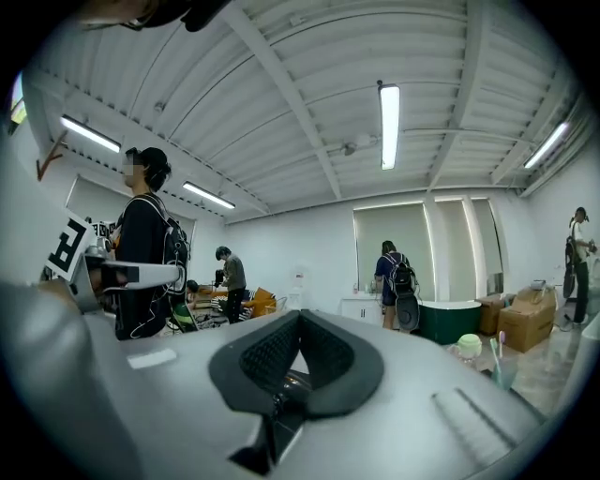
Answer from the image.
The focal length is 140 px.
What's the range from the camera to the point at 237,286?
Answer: 2.29 m
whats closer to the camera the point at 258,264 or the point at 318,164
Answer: the point at 318,164
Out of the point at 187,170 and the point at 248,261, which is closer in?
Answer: the point at 187,170
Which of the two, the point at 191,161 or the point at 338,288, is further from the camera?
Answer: the point at 338,288
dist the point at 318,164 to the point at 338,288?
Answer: 2.37 m
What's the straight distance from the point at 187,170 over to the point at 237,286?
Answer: 2.15 m
